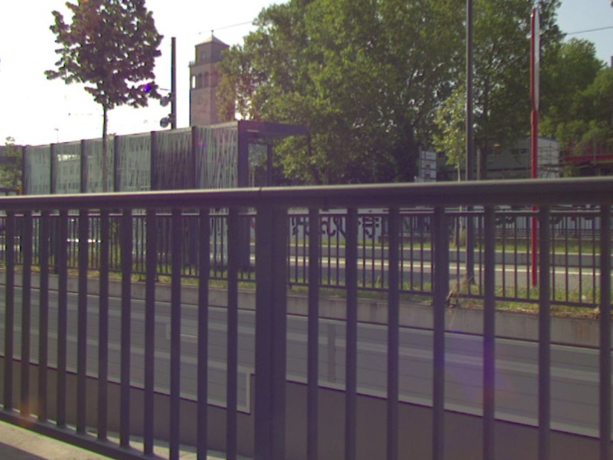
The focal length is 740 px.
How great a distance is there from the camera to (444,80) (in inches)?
1946

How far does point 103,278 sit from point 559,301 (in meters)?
7.71

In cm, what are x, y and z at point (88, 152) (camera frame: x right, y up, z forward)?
(-483, 165, 1604)

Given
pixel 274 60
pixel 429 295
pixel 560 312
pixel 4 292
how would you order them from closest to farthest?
pixel 560 312 → pixel 429 295 → pixel 4 292 → pixel 274 60

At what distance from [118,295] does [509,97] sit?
183 feet

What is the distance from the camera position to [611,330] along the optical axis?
701cm

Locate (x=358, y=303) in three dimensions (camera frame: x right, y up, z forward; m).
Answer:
(0.58, -0.82, 8.64)

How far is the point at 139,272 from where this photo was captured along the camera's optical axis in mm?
11218

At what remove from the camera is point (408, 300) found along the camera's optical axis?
8.86 metres

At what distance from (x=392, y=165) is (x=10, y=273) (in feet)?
167

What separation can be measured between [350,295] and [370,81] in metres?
35.5

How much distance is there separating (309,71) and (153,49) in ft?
118

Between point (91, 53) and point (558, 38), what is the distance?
50130mm

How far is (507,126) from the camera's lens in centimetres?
5681

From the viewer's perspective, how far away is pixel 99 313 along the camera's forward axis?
11.5 metres

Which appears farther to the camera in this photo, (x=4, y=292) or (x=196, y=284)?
(x=4, y=292)

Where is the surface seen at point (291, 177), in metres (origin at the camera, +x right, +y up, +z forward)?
(-0.04, 0.13, 1.90)

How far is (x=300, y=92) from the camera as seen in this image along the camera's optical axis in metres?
51.1

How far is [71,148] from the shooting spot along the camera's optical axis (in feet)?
54.3

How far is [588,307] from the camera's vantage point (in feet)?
23.9

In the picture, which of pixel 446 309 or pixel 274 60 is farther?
pixel 274 60

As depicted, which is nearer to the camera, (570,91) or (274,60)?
(274,60)

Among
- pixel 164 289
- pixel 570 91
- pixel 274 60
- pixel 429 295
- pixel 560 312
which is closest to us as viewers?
pixel 560 312
